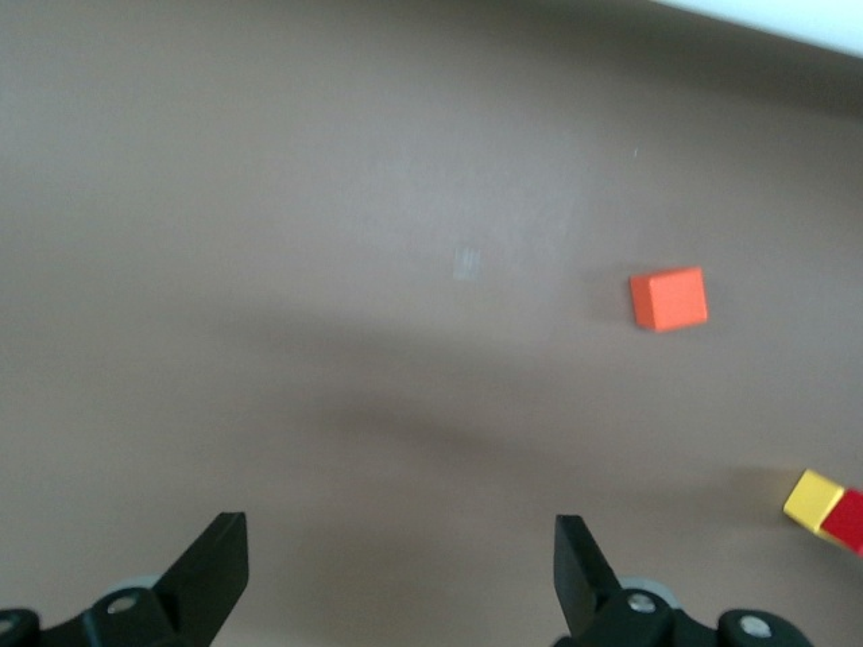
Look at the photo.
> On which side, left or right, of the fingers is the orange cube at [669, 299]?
In this image, the orange cube at [669, 299] sits on the gripper's right.
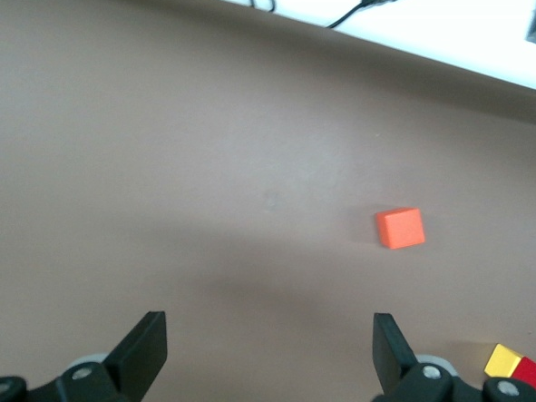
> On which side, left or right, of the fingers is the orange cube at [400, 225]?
In this image, the orange cube at [400, 225] sits on the gripper's right.
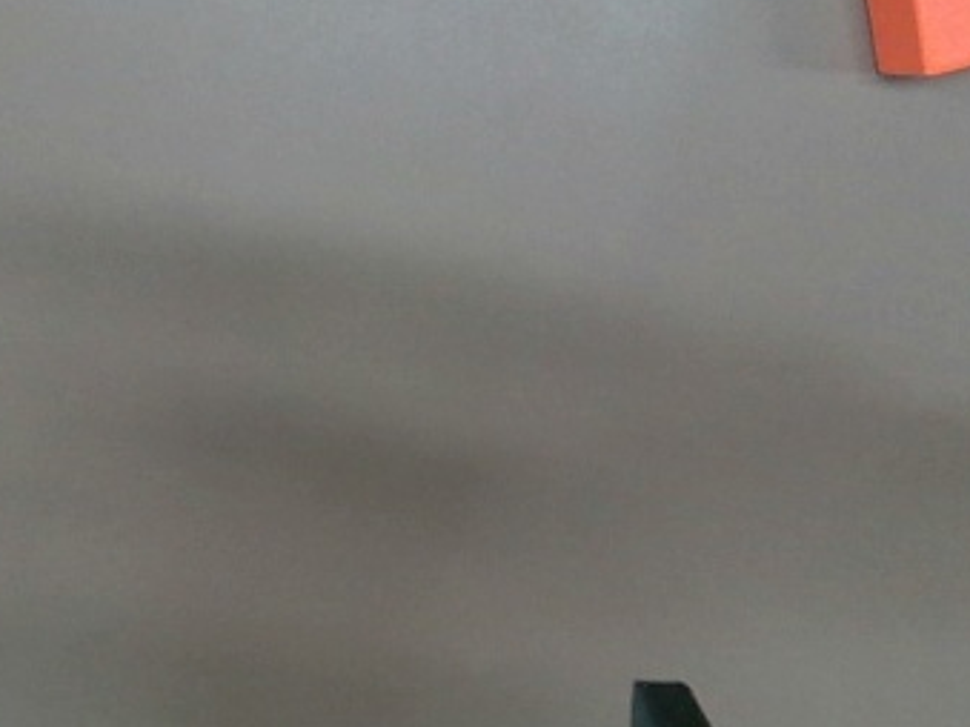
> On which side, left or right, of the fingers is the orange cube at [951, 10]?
In this image, the orange cube at [951, 10] sits on the gripper's right.
